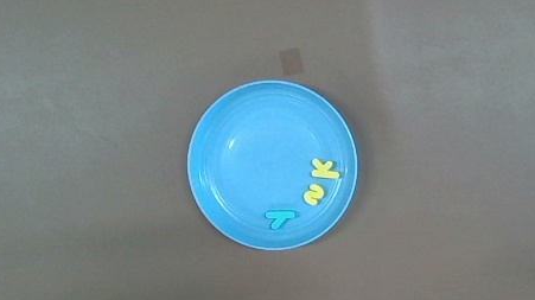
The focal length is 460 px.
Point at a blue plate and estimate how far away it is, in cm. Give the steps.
Pixel: (266, 185)
Endpoints: (188, 165), (356, 165)
Size in the image = 356 - 188 = 168 px
True size ~ 19.7 cm
Distance = focal length * true size / size in the image = 460 * 19.7 / 168 = 53.9 cm
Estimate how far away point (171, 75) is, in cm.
54.4
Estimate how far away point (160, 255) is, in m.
0.573
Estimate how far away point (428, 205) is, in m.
0.566
